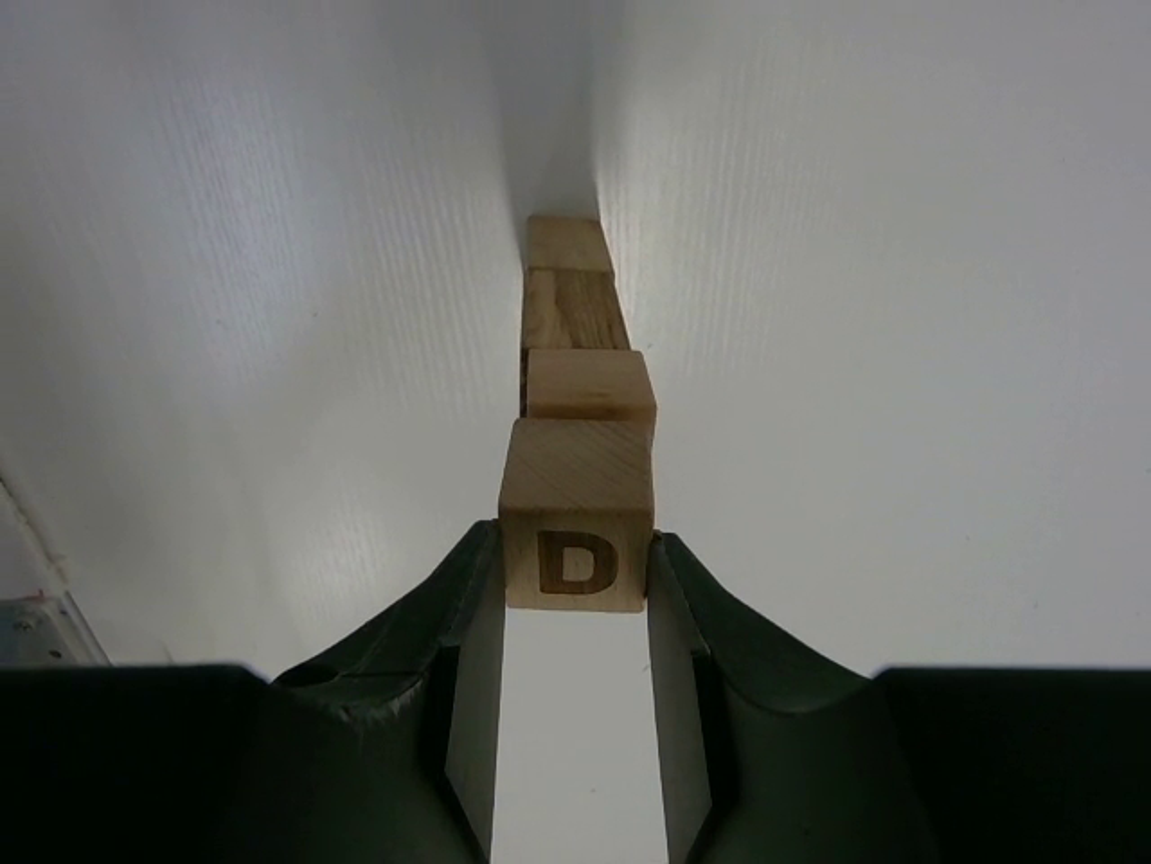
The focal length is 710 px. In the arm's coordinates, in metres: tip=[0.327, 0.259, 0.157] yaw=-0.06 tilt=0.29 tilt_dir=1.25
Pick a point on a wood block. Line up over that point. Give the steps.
Wood block: at (578, 499)
Where the gripper would land: (575, 543)
Error right in the picture ≈ 0.001 m
Error up in the picture ≈ 0.017 m
Picture right, in the arm's axes = (cos(yaw), sin(yaw)) = (cos(-0.06), sin(-0.06)) = (0.998, -0.060)
Picture up, in the arm's axes = (-sin(yaw), cos(yaw)) = (0.060, 0.998)
Move = error right * picture right + error up * picture up = 0.001 * (0.998, -0.060) + 0.017 * (0.060, 0.998) = (0.002, 0.017) m
New position = tip + move = (0.327, 0.259) + (0.002, 0.017) = (0.329, 0.276) m
Distance to move = sqrt(0.002^2 + 0.017^2) = 0.017 m
Lined up to begin with (within 0.02 m)? 0.017 < 0.02, so yes
